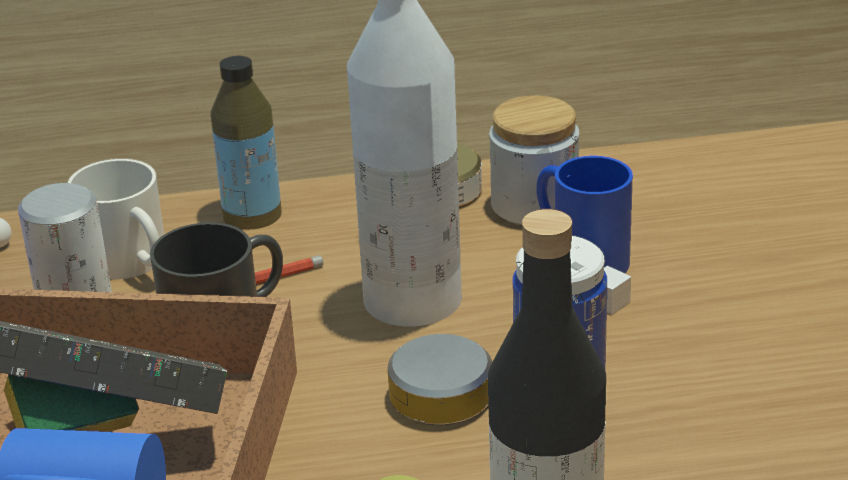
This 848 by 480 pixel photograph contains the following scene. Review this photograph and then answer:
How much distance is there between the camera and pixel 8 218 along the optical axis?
1.616m

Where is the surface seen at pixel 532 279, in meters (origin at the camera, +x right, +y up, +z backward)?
(0.066, -0.024, -1.003)

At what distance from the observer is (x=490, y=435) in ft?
3.516

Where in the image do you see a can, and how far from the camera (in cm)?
(64, 239), 138.3 cm

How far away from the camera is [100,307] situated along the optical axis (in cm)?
135.8

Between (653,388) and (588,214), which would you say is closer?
(653,388)

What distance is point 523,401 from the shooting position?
3.366 feet

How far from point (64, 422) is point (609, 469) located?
416 mm

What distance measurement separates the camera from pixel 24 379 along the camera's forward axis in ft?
4.089

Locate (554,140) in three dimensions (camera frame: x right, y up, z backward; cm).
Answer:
(12.0, 9.2, -151.6)

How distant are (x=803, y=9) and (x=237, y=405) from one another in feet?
8.750

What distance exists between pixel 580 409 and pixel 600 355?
0.245m

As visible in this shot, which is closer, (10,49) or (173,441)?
(173,441)

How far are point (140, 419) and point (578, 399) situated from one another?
448 mm

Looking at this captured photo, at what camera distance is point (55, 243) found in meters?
1.383

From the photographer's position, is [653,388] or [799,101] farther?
[799,101]

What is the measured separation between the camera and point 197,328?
135.8cm

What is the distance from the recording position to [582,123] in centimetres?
329.8
